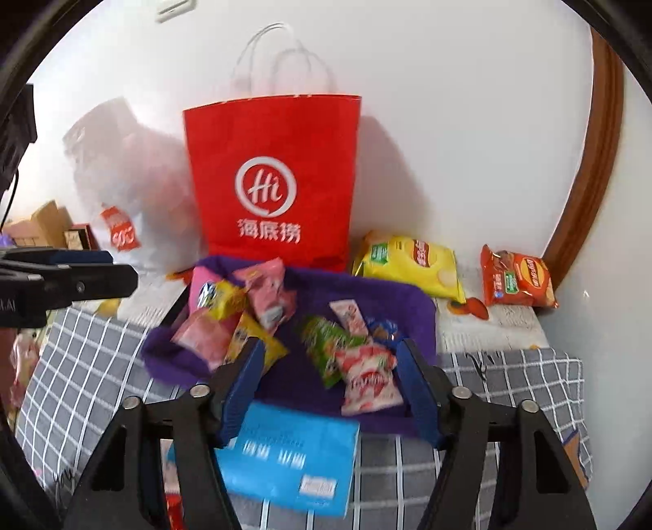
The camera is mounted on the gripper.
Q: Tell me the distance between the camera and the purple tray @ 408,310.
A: 33.1 centimeters
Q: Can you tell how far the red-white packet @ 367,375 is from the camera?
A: 24.5 centimeters
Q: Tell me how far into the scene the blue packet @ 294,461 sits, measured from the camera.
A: 15.4 centimeters
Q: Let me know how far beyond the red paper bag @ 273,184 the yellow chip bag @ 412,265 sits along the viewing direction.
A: 8.2 centimeters
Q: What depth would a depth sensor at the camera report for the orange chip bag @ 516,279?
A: 37.1 centimeters
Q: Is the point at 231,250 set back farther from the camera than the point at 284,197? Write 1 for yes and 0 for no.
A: 1
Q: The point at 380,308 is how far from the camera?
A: 34.7 centimeters
